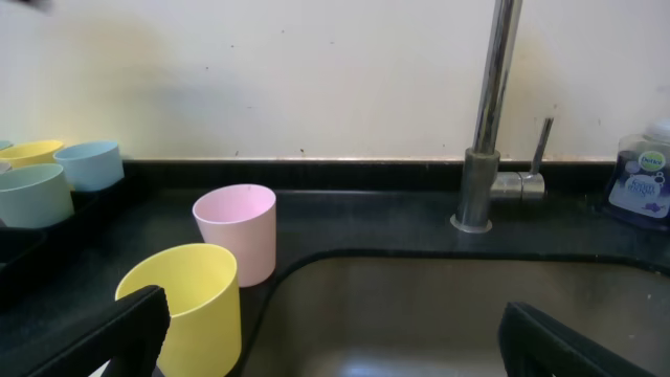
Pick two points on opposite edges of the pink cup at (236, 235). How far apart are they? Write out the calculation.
Real size ≈ 6.7 cm
Endpoints: (202, 235), (275, 235)
Size in pixels = 275 - 202 = 73 px
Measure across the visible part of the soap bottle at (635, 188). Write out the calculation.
Real size ≈ 11.0 cm
Endpoints: (635, 134), (635, 224)
Size in pixels = 224 - 134 = 90 px
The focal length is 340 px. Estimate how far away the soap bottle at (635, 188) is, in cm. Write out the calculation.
Distance from the camera = focal length * real size / size in pixels = 340 * 11.0 / 90 = 41.6 cm
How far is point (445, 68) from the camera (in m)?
0.436
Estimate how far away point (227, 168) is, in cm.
50.7
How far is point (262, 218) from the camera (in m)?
0.308
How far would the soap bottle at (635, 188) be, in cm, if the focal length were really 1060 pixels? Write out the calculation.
Distance from the camera = focal length * real size / size in pixels = 1060 * 11.0 / 90 = 129.6 cm
